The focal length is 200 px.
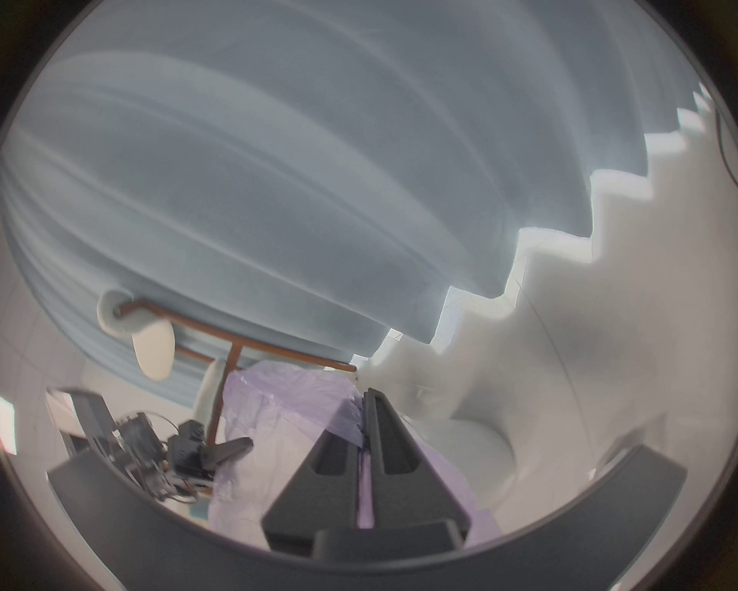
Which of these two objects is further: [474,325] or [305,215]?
[474,325]

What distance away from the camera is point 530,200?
0.808 ft

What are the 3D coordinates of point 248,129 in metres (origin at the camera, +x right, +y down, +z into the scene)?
(-0.125, -0.174, 0.151)

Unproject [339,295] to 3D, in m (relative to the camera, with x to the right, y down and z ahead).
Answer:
(-0.044, -0.002, 0.308)

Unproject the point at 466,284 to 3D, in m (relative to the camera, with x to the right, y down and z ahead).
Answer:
(0.179, -0.022, 0.344)

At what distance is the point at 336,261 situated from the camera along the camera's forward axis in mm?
301

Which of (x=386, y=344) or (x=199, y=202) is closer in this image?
(x=199, y=202)

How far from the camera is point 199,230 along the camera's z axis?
0.201 metres

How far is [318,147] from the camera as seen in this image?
15.0 cm

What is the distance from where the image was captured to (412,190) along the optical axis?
0.184m

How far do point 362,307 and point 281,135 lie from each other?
259 mm

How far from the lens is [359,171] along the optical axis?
0.551 feet

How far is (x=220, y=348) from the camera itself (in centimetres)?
60.8

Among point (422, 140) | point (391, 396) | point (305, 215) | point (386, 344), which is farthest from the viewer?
point (386, 344)

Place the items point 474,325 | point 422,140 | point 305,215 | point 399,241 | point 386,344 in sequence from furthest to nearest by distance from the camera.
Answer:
point 386,344, point 474,325, point 399,241, point 305,215, point 422,140

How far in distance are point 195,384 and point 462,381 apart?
3.578 feet

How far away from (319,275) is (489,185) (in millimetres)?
294

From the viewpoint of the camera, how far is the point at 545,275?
29.6 centimetres

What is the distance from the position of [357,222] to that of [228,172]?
0.670ft

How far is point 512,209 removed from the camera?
286mm

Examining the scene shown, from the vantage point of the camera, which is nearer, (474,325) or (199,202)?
(199,202)

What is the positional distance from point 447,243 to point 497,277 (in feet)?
0.426

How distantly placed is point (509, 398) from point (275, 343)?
57.6 centimetres
